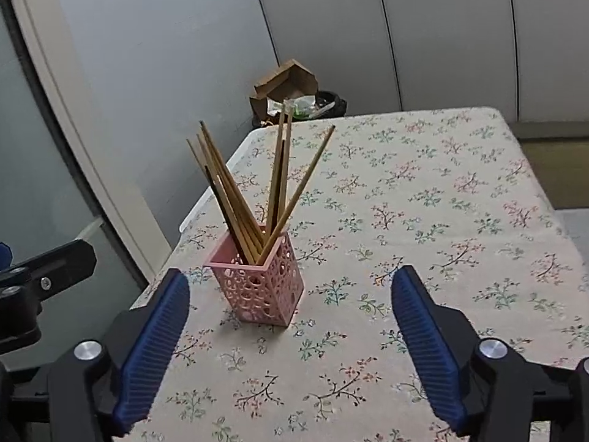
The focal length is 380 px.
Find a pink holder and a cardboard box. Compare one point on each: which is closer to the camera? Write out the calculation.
Pink holder: at (266, 293), depth ≈ 39.8 cm
Cardboard box: at (290, 80), depth ≈ 116.1 cm
Compare the depths: 39.8 < 116.1
Answer: pink holder
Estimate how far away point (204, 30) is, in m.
0.92
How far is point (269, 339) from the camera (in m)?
0.41
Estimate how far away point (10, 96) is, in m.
0.37
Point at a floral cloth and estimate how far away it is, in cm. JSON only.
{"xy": [303, 434], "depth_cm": 29.7}
